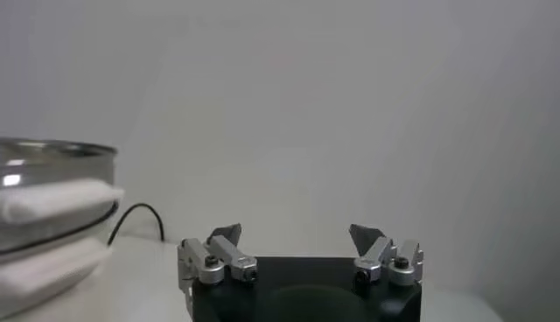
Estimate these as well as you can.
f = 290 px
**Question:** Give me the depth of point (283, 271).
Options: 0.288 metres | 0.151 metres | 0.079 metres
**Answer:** 0.151 metres

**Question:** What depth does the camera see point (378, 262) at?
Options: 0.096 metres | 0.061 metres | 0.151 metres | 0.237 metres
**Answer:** 0.151 metres

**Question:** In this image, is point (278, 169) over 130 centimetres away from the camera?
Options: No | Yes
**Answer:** No

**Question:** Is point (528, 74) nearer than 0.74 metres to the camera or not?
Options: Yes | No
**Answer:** Yes

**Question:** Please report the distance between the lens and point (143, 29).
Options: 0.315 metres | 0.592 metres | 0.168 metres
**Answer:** 0.592 metres

